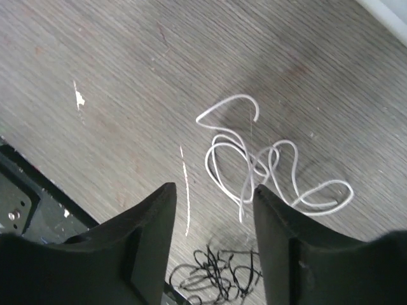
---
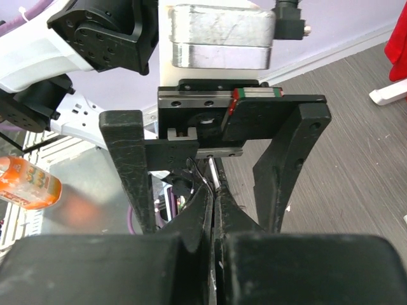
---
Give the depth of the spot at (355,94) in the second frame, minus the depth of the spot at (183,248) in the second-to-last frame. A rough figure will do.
35 centimeters
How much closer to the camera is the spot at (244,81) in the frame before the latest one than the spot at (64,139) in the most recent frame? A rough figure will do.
69 centimeters
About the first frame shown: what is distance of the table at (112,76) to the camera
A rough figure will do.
21 centimeters
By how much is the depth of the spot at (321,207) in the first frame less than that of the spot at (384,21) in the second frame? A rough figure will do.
53 centimeters
